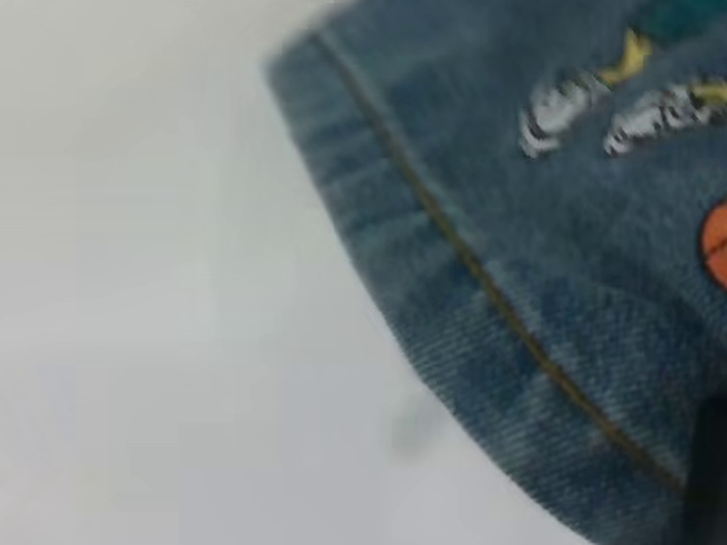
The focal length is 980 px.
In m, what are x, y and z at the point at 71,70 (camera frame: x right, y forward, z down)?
(-0.089, 0.305, -0.062)

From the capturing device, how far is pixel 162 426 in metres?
0.317

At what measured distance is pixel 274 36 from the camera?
0.280 meters

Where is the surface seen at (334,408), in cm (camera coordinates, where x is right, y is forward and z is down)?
(-0.9, 29.7, 4.1)

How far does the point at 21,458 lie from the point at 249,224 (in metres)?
0.118

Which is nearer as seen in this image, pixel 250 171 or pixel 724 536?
pixel 724 536

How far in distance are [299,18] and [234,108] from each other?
0.033 metres

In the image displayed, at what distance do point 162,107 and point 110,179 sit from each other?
0.029 metres

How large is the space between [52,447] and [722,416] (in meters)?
0.260

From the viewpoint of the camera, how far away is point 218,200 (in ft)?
0.969

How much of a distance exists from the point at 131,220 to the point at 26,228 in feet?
0.127

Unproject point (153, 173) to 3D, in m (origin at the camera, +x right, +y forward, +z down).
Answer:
(-0.063, 0.301, -0.030)

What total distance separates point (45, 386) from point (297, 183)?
0.113m

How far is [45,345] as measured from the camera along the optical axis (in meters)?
0.326

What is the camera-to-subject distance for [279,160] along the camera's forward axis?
0.286 metres

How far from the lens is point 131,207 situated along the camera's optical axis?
0.306 m

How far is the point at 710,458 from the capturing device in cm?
11.2

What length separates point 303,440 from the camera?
0.302m

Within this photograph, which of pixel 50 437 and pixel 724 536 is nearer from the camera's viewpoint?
pixel 724 536

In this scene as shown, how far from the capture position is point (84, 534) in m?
0.334
